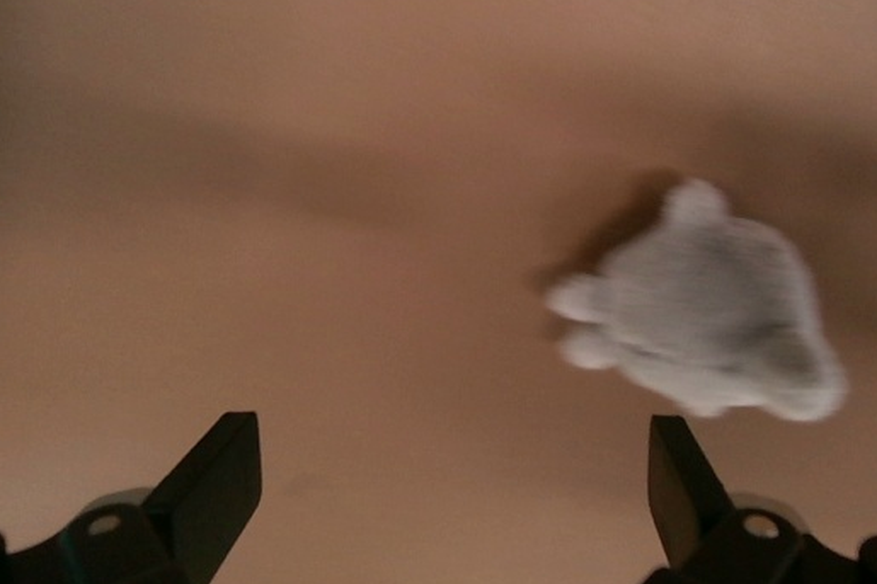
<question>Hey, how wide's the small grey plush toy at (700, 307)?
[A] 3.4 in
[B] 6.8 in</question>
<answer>[A] 3.4 in</answer>
